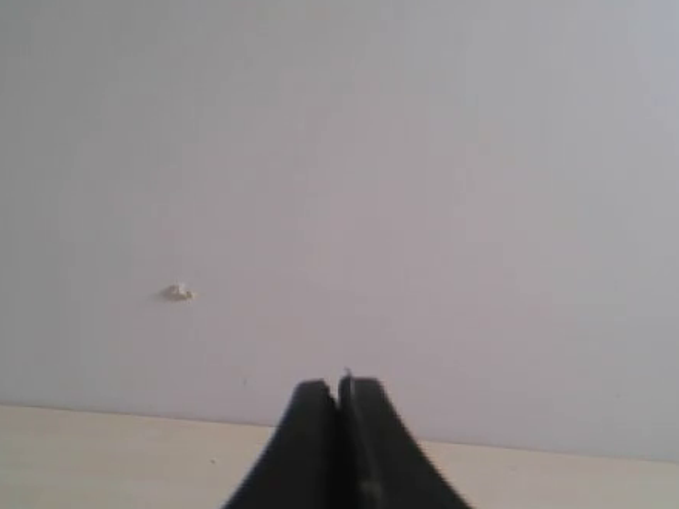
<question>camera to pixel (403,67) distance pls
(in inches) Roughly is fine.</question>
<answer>27 inches</answer>
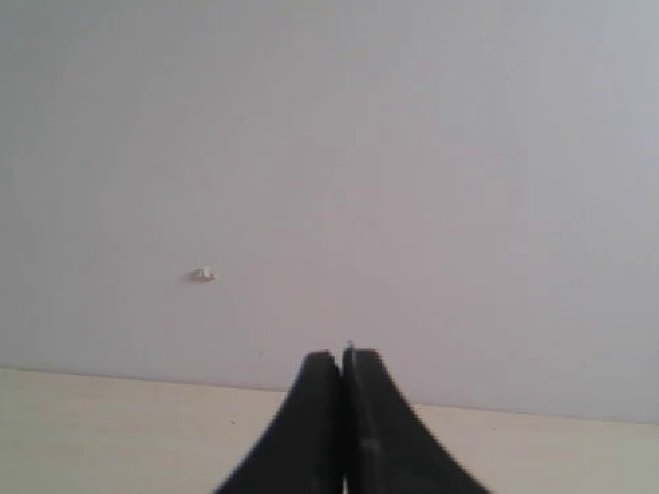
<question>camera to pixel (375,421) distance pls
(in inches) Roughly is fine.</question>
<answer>4 inches</answer>
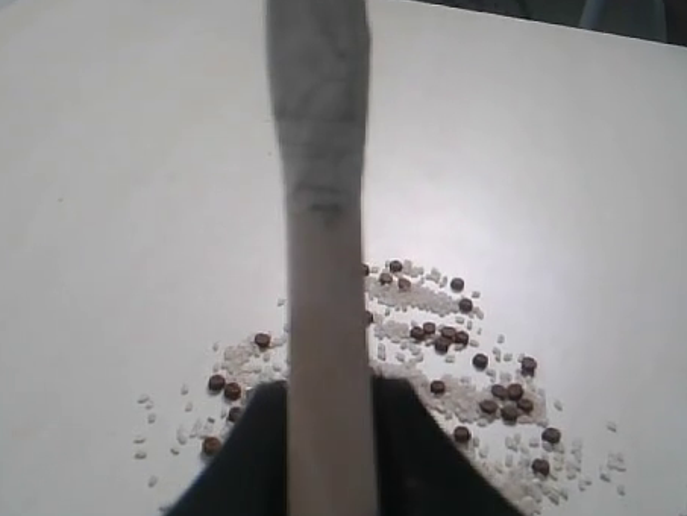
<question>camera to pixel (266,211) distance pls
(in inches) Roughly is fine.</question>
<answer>18 inches</answer>
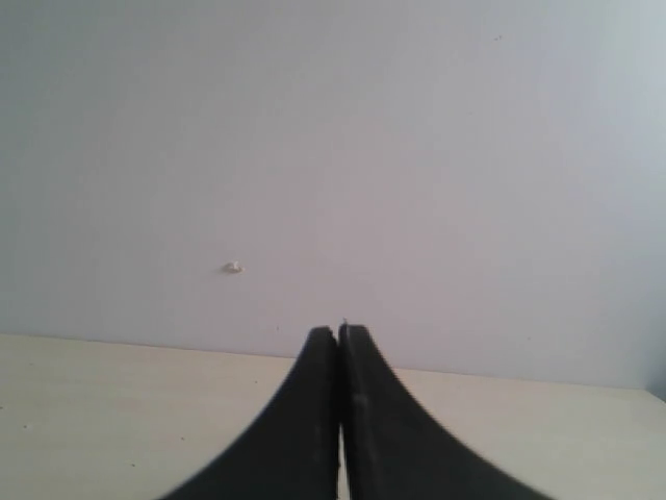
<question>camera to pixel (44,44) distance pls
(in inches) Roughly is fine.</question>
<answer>21 inches</answer>
